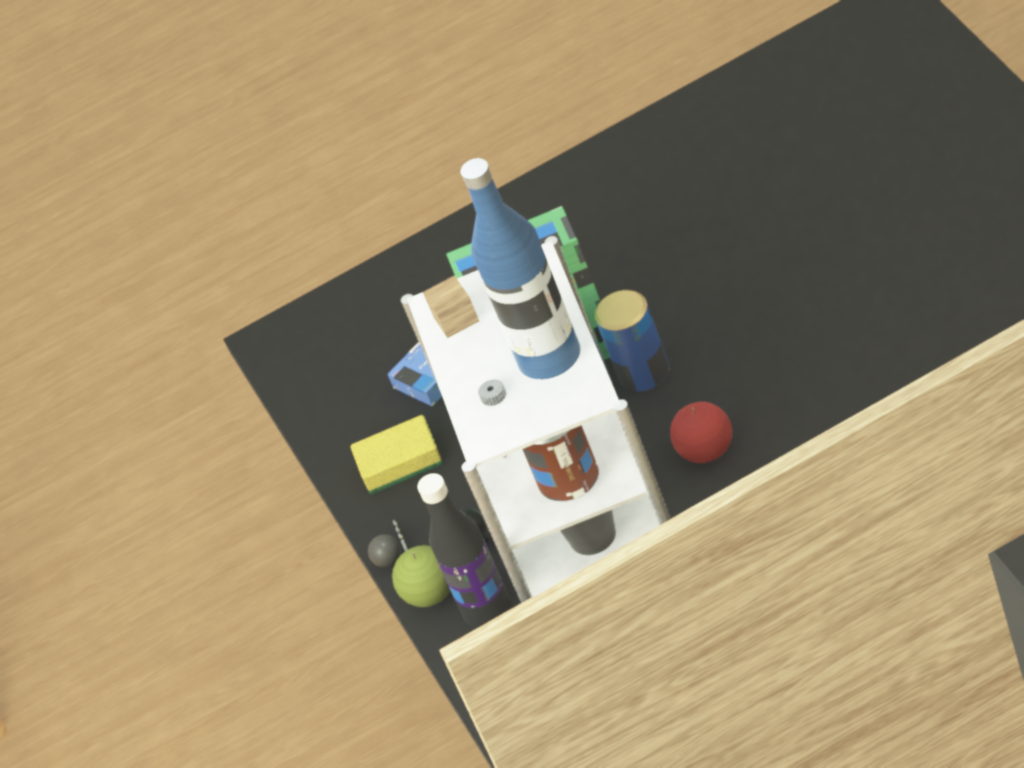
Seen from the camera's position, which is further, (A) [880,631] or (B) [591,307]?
(B) [591,307]

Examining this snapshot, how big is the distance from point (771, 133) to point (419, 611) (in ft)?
2.794

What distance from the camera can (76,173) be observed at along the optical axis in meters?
5.846

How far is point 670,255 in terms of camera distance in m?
4.373

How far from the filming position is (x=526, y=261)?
146.93 inches

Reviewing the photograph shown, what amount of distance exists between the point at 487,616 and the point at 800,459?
1.946 ft

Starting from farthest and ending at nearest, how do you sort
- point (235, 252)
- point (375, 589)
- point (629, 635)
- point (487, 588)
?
1. point (235, 252)
2. point (375, 589)
3. point (487, 588)
4. point (629, 635)

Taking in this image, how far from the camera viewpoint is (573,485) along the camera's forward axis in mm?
3900

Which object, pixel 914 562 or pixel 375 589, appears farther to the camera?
pixel 375 589

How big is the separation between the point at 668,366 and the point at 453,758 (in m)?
0.797

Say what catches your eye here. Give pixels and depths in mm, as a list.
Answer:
- sponge (396,454): 4221 mm
- bottle (463,556): 3940 mm

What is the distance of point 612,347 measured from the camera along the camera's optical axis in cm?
417.0

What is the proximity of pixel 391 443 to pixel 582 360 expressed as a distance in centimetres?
45.3

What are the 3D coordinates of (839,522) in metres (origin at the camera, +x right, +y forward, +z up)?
(0.351, 3.646, -0.149)

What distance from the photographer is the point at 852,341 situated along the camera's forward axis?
13.715ft

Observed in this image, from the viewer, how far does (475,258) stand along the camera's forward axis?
147.38 inches

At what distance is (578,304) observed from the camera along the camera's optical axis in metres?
4.077

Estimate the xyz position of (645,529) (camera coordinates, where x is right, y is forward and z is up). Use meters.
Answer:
(0.159, 4.058, -0.174)
